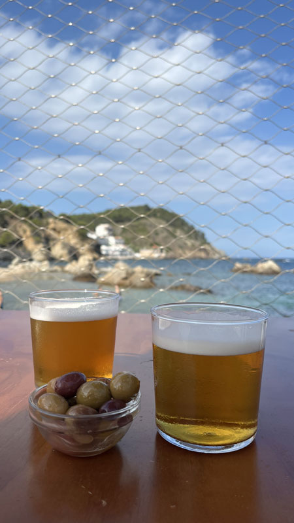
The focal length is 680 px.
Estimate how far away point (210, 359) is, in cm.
49.6
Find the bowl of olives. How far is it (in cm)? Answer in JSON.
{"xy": [85, 412], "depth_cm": 47.6}
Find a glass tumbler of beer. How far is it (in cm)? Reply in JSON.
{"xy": [207, 374], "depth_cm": 49.6}
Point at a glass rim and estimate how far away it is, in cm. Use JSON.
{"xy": [210, 305], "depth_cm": 56.2}
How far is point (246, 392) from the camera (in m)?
0.50
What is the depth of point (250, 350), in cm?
50.4
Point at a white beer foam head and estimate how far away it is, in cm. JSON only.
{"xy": [210, 338], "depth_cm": 49.5}
